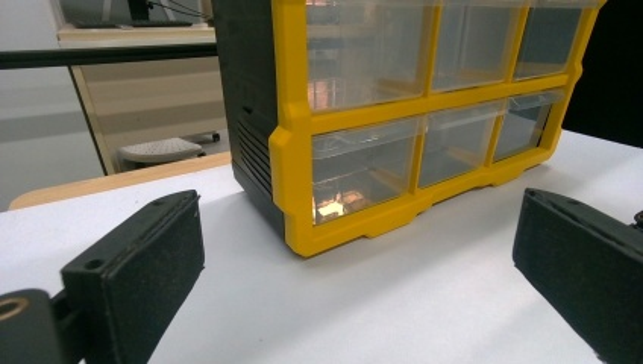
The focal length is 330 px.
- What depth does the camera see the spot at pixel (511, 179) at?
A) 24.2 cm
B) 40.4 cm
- B
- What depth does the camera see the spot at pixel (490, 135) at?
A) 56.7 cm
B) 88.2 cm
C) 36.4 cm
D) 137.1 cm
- C
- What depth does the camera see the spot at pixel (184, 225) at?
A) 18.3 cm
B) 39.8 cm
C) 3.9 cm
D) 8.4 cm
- D
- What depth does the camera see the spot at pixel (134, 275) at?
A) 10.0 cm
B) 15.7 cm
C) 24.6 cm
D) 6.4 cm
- D
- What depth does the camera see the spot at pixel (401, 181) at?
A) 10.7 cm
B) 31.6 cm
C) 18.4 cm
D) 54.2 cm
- B
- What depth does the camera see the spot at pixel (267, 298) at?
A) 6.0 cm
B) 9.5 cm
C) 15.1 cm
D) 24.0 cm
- D
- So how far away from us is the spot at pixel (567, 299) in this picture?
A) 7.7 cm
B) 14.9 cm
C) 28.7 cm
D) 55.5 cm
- A
